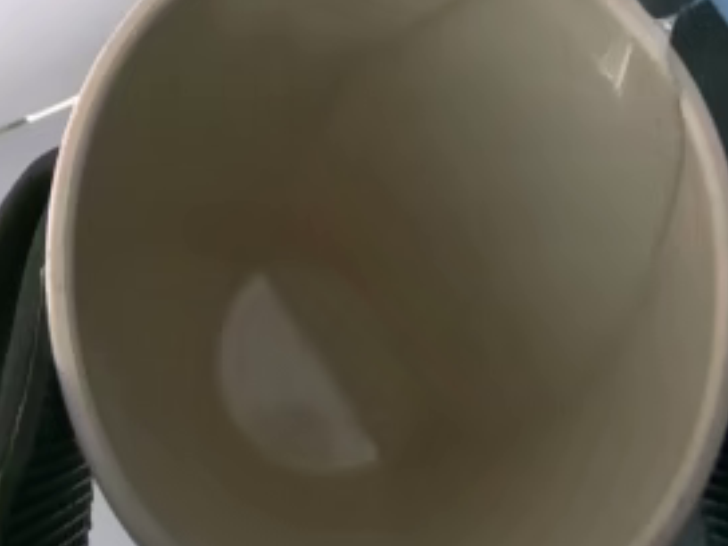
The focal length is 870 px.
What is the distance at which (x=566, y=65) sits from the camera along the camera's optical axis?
9.8cm

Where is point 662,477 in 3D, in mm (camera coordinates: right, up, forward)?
(28, -19, 86)

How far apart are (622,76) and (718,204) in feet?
0.06

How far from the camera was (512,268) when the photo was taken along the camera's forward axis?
12.2 cm

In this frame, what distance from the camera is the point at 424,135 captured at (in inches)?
4.68

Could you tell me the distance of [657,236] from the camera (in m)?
0.10

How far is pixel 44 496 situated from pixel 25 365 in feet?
0.04

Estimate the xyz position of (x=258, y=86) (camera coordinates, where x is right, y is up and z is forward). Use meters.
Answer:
(-0.013, 0.023, 0.106)

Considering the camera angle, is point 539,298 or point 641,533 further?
point 539,298

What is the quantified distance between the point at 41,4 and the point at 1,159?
10.7 cm

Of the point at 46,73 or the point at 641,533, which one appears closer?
the point at 641,533

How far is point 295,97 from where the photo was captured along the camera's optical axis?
113mm

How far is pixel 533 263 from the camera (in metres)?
0.12

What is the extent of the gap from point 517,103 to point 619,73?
0.02 m

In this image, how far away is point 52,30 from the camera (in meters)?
0.46

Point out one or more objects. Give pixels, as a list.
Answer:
- cream-beige cup (386, 268)

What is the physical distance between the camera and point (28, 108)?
507mm
